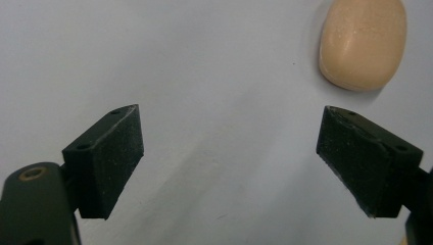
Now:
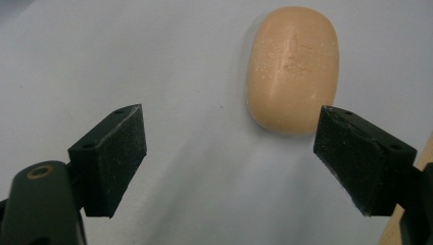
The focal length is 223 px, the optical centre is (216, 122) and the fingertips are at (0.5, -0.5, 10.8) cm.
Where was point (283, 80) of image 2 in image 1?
[357, 39]
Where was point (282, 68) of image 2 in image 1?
[357, 30]
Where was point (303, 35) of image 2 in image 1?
[377, 6]
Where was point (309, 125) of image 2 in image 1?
[379, 79]
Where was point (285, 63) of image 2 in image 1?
[360, 26]
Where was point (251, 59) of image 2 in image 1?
[327, 22]
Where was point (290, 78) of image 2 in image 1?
[364, 38]
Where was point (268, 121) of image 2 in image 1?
[340, 73]
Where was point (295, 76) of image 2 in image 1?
[369, 37]
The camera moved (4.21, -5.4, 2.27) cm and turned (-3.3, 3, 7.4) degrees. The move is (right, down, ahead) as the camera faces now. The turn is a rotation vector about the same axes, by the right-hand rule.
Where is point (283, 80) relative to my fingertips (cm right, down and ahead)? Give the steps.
In image 1: (357, 39)
Lens distortion: small
Without the rotation = (357, 39) rotated by (3.3, -3, -7.4) degrees = (332, 10)
Shift in y = 10 - 80 = -70 px
Pixels from centre = 10 - 122 = -112 px
Depth = (focal length · move down - pixels from centre · move ahead) / shift = (223 · (-5.4) - (-112) · 2.27) / (-70) = (-1204.2 - (-254.24)) / (-70) = -949.96 / (-70) = 13.6 cm
Right of the camera = (x - centre x) · depth / focal length = (283 - 216) · 13.6 / 223 = 4.1 cm
Down from the camera = (y - centre y) · depth / focal length = (80 - 122) · 13.6 / 223 = -2.6 cm
From the fingertips = (right, down, depth) - fingertips = (4.1, -2.6, 13.6) - (0.5, -0.5, 10.8) = (3.6, -2.1, 2.8) cm
Would closing now pinch that exact spot? no
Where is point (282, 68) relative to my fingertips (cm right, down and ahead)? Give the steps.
In image 1: (357, 30)
Lens distortion: small
Without the rotation = (357, 30) rotated by (3.3, -3, -7.4) degrees = (331, 1)
Shift in y = 1 - 68 = -67 px
Pixels from centre = 1 - 122 = -121 px
Depth = (focal length · move down - pixels from centre · move ahead) / shift = (223 · (-5.4) - (-121) · 2.27) / (-67) = (-1204.2 - (-274.67)) / (-67) = -929.53 / (-67) = 13.9 cm
Right of the camera = (x - centre x) · depth / focal length = (282 - 216) · 13.9 / 223 = 4.1 cm
Down from the camera = (y - centre y) · depth / focal length = (68 - 122) · 13.9 / 223 = -3.4 cm
From the fingertips = (right, down, depth) - fingertips = (4.1, -3.4, 13.9) - (0.5, -0.5, 10.8) = (3.6, -2.9, 3.1) cm
Would closing now pinch that exact spot? no
